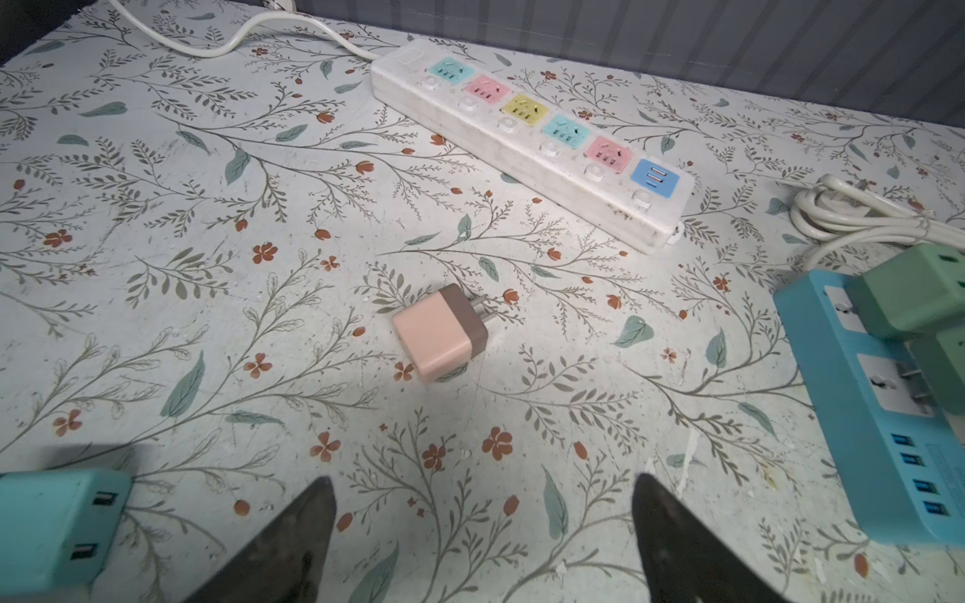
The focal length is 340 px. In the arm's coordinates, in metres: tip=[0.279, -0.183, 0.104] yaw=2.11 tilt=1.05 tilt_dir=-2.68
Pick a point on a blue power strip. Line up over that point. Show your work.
Blue power strip: at (876, 438)
Spot straight below the gripper: (457, 516)
Gap right in the picture ≈ 0.233 m
Gap up in the picture ≈ 0.032 m
Picture right, in the arm's axes = (cos(yaw), sin(yaw)) = (cos(2.11), sin(2.11)) = (-0.513, 0.858)
Picture up, in the arm's axes = (-sin(yaw), cos(yaw)) = (-0.858, -0.513)
Move = gap right × picture right + gap up × picture up = 0.233 × (-0.513, 0.858) + 0.032 × (-0.858, -0.513) = (-0.147, 0.183) m
Target = tip + move = (0.279, -0.183) + (-0.147, 0.183) = (0.132, 0.000) m
Distance to move = √((-0.147)² + 0.183²) = 0.235 m
Already lined up (within 0.02 m)? 0.235 ≥ 0.02, so no
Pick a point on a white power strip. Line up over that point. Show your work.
White power strip: at (614, 185)
Spot straight below the gripper: (457, 516)
Gap right in the picture ≈ 0.115 m
Gap up in the picture ≈ 0.208 m
Picture right, in the arm's axes = (cos(yaw), sin(yaw)) = (cos(2.11), sin(2.11)) = (-0.513, 0.858)
Picture up, in the arm's axes = (-sin(yaw), cos(yaw)) = (-0.858, -0.513)
Move = gap right × picture right + gap up × picture up = 0.115 × (-0.513, 0.858) + 0.208 × (-0.858, -0.513) = (-0.237, -0.008) m
Target = tip + move = (0.279, -0.183) + (-0.237, -0.008) = (0.042, -0.191) m
Distance to move = √((-0.237)² + (-0.008)²) = 0.237 m
Already lined up (within 0.02 m)? 0.237 ≥ 0.02, so no
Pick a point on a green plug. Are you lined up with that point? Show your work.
Green plug: at (882, 294)
Spot straight below the gripper: (457, 516)
Gap right in the picture ≈ 0.265 m
Gap up in the picture ≈ 0.110 m
Picture right, in the arm's axes = (cos(yaw), sin(yaw)) = (cos(2.11), sin(2.11)) = (-0.513, 0.858)
Picture up, in the arm's axes = (-sin(yaw), cos(yaw)) = (-0.858, -0.513)
Move = gap right × picture right + gap up × picture up = 0.265 × (-0.513, 0.858) + 0.110 × (-0.858, -0.513) = (-0.230, 0.171) m
Target = tip + move = (0.279, -0.183) + (-0.230, 0.171) = (0.049, -0.012) m
Distance to move = √((-0.230)² + 0.171²) = 0.287 m
Lined up (within 0.02 m)? 0.287 ≥ 0.02, so no
